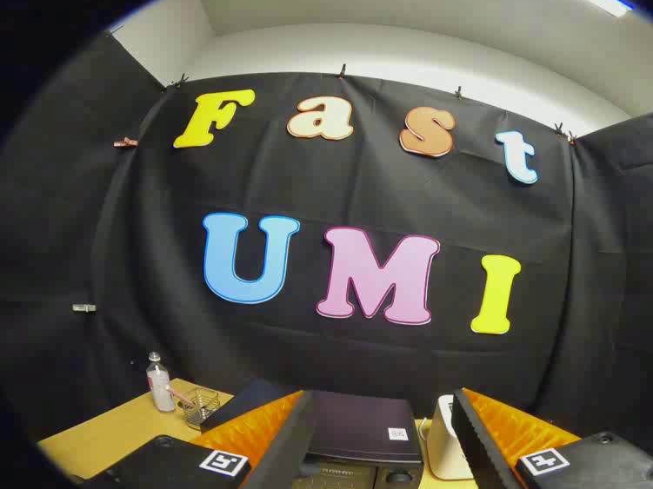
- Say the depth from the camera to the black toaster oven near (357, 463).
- roughly 25 centimetres
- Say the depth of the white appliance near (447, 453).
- roughly 34 centimetres
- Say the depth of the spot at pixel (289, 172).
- roughly 92 centimetres
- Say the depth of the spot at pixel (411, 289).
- roughly 84 centimetres
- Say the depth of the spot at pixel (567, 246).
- roughly 84 centimetres
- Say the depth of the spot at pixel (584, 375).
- roughly 60 centimetres
